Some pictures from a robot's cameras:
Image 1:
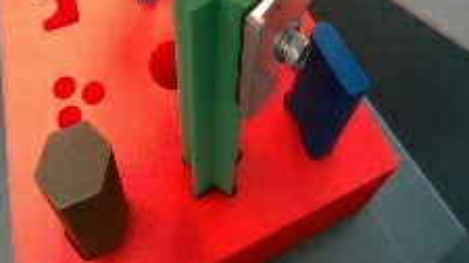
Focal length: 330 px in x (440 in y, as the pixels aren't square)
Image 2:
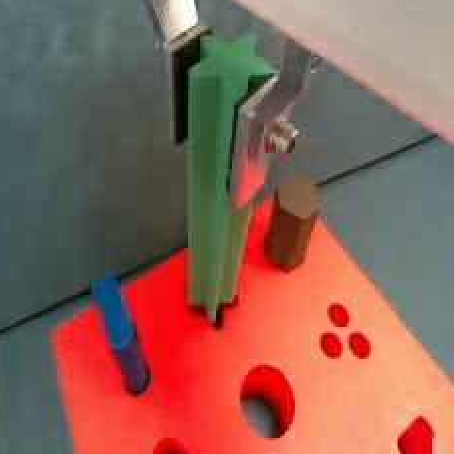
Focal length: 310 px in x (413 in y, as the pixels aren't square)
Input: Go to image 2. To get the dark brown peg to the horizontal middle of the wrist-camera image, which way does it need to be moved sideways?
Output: Left.
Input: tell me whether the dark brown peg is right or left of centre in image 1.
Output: Left.
